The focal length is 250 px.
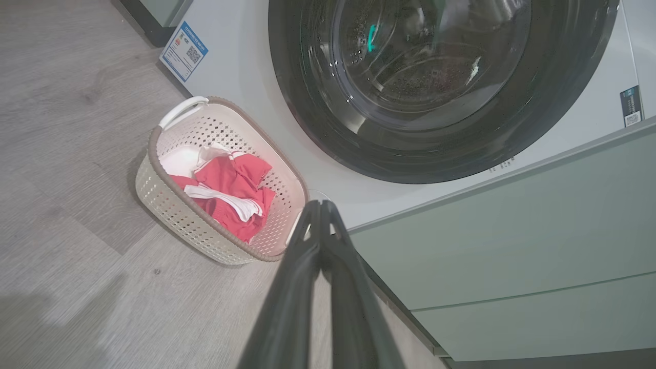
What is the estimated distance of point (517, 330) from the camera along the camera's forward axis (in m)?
0.852

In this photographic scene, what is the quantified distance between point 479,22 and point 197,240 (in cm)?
60.5

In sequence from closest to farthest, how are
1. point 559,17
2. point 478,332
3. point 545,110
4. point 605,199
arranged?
point 559,17
point 545,110
point 605,199
point 478,332

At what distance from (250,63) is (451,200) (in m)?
0.546

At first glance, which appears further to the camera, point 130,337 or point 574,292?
point 574,292

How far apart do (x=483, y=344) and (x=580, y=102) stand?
95.2cm

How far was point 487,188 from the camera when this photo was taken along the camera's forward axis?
0.557 meters

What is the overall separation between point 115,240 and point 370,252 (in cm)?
63.0

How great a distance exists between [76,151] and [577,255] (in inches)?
43.27

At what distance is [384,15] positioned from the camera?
0.436 meters

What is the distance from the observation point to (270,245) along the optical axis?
53.1 cm

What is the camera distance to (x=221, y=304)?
506mm

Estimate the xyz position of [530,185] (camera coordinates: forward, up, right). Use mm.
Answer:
(522, 21, 432)

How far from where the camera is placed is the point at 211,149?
560 millimetres

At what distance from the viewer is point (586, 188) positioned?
49.3 centimetres

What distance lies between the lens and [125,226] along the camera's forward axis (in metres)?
0.426

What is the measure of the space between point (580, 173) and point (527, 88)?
240mm

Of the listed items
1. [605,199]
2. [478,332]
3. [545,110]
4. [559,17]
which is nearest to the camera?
[559,17]

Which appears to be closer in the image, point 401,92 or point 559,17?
point 559,17

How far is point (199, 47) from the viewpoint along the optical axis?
1.716 feet

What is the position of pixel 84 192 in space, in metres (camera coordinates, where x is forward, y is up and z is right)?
(0.397, 0.005, -0.405)

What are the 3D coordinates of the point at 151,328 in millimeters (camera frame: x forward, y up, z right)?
(400, -221, -292)

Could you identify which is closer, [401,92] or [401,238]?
[401,92]
